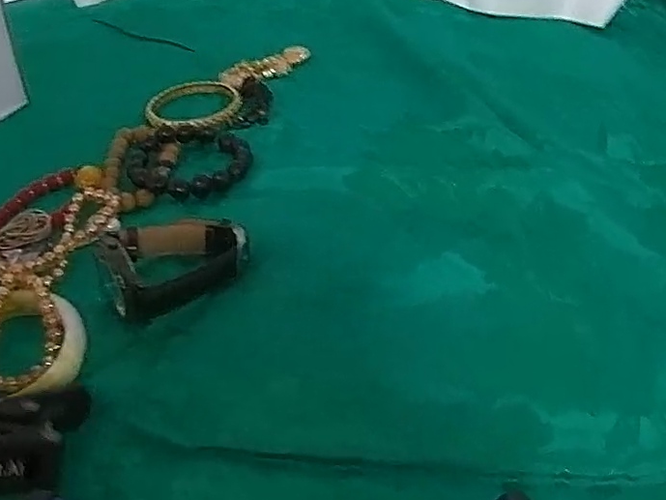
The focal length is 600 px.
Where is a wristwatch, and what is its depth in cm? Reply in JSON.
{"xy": [217, 244], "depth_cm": 29.0}
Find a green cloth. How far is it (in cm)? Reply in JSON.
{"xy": [610, 270], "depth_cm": 27.6}
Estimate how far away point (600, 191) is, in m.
0.317
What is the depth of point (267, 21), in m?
0.507
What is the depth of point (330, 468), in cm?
21.8
